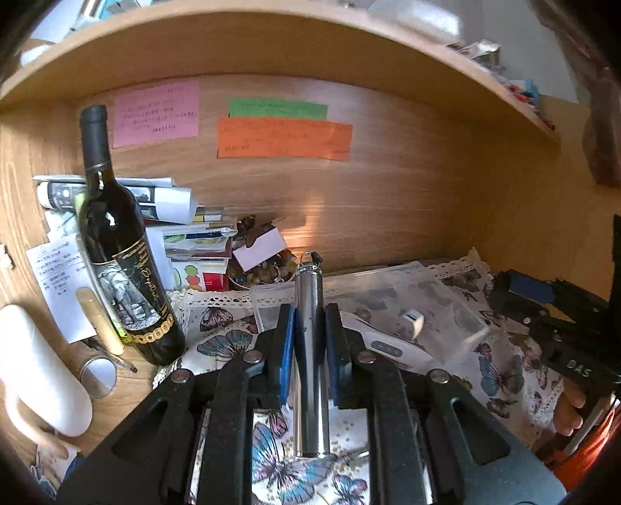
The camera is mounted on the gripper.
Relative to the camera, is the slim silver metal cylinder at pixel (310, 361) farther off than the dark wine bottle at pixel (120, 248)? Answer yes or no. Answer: no
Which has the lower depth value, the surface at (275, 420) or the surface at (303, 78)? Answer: the surface at (275, 420)
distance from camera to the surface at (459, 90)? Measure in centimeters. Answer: approx. 18.3 cm
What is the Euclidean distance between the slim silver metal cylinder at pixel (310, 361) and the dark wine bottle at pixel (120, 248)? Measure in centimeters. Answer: approx. 17.8 cm
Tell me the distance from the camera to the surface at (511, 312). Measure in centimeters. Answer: approx. 12.1 cm
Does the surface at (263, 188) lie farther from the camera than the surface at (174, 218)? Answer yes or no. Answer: yes
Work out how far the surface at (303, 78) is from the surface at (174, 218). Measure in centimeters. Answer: approx. 25.8 cm
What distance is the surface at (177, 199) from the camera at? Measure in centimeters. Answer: approx. 21.4 cm
